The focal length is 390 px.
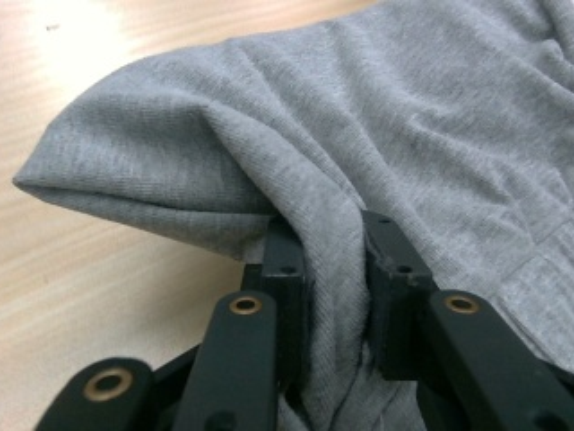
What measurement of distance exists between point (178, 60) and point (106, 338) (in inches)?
4.45

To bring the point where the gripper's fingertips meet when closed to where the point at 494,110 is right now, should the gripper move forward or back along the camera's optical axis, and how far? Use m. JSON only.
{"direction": "forward", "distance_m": 0.021}

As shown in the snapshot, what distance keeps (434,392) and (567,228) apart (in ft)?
0.31

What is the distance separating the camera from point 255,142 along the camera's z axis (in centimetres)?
9.1

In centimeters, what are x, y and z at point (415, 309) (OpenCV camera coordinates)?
(2.5, 1.8, 7.5)

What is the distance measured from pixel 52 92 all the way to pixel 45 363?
0.518 feet

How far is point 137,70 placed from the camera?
0.345ft

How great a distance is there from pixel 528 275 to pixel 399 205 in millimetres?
46

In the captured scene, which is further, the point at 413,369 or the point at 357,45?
the point at 357,45

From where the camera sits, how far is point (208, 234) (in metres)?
0.10

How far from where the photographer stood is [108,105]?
0.308 ft

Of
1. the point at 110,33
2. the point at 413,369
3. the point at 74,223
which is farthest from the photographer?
the point at 110,33

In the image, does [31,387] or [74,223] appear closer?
[31,387]

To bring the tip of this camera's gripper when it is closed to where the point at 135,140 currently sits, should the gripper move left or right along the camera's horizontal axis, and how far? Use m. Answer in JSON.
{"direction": "left", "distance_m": 0.050}

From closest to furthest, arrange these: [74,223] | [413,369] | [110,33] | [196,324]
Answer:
[413,369] → [196,324] → [74,223] → [110,33]

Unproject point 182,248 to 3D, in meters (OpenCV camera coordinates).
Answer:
(-0.049, 0.016, 0.183)

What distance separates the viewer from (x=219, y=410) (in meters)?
0.05

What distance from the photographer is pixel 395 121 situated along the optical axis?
0.416 feet

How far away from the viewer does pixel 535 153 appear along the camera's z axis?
5.35 inches

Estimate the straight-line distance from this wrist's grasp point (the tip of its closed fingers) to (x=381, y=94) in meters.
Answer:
0.06

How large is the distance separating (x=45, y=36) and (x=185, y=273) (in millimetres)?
199

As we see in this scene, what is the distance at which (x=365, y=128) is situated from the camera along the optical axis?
12.7 cm

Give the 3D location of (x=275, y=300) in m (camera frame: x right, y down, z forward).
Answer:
(-0.002, 0.015, 0.069)

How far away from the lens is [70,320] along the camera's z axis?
0.16 meters

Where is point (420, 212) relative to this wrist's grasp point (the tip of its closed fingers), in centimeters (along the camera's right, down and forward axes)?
(2.9, -0.8, 0.6)
